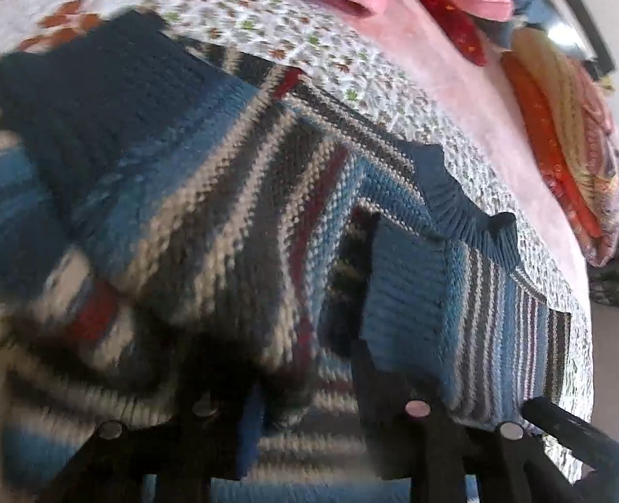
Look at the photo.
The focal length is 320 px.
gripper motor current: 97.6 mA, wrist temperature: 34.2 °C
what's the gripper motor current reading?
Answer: the gripper motor current is 97.6 mA.
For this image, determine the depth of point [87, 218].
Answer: 0.095 m.
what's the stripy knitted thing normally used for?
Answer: wearing to keep warm
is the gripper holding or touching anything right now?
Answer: its fingers are right down at the stripy knit fabric, but it's not clear if they've actually grabbed it.
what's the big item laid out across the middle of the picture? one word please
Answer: sweater
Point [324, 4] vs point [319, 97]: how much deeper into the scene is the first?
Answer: 0.072 m.
